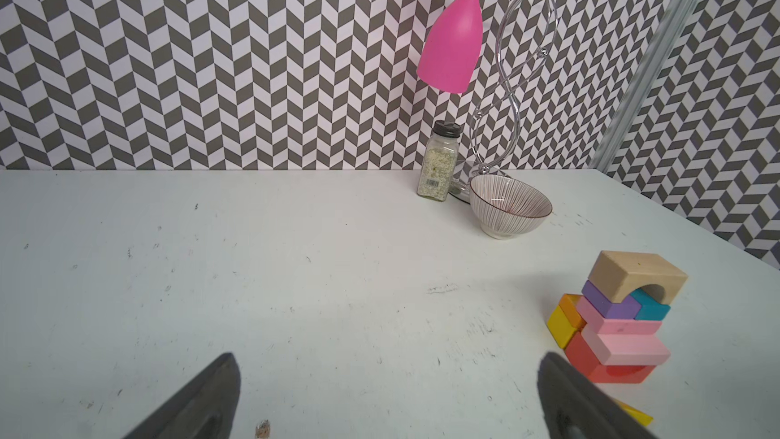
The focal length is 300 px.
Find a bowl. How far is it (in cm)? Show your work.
Position in the image: (515, 218)
Endpoints: (471, 206), (552, 206)
Apparent size = 552 - 471 = 81 px
True size: about 11.2 cm
Distance = focal length * true size / apparent size = 300 * 11.2 / 81 = 41.5 cm
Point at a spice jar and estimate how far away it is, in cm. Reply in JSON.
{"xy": [444, 143], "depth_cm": 46.5}
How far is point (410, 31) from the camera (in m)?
0.509
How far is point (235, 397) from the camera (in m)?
0.088
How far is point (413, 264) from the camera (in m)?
0.366
